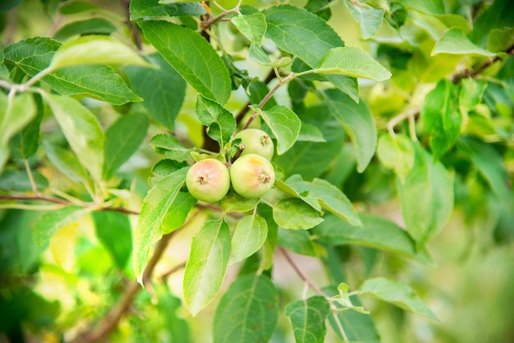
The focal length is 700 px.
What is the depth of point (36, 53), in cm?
42.9
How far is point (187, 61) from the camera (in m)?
0.431
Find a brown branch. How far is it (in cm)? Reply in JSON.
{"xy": [480, 67], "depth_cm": 54.7}
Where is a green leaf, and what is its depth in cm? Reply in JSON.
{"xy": [70, 75], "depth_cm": 42.0}
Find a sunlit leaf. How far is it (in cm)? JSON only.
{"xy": [370, 235], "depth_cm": 52.3}
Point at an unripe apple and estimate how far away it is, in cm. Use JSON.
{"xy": [208, 180], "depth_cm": 39.1}
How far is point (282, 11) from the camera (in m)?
0.444
